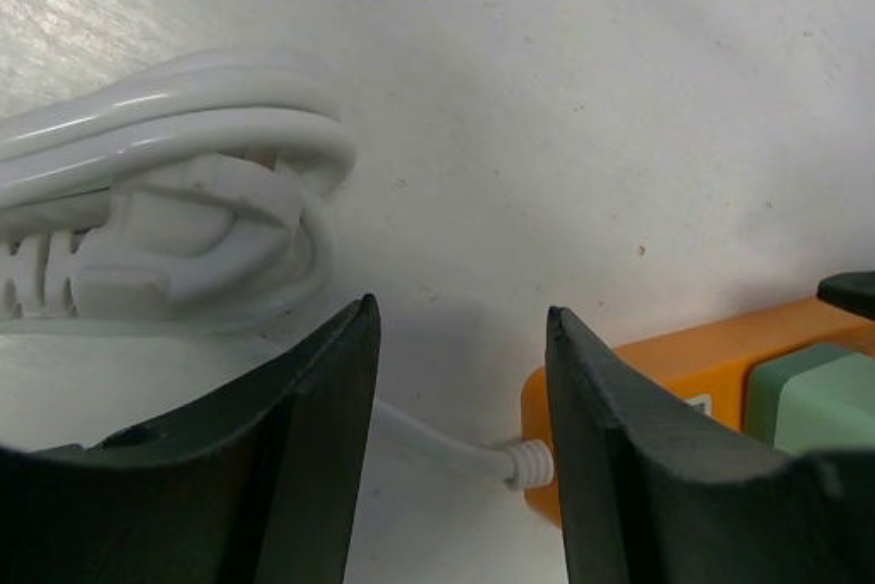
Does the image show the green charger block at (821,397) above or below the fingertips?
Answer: Below
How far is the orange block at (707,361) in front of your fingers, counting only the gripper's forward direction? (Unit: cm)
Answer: 2.1 cm
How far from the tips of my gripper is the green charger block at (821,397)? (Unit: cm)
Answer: 11.2 cm
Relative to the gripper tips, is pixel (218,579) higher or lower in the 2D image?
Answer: Lower
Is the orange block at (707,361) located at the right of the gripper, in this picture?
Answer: Yes
